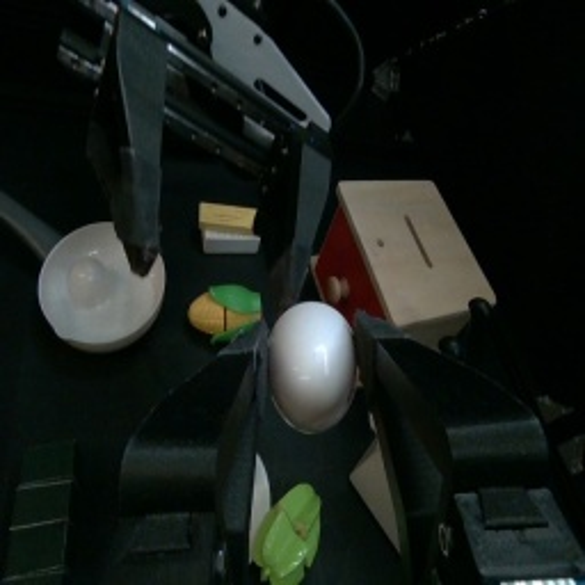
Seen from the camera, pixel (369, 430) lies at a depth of 15.6 inches.
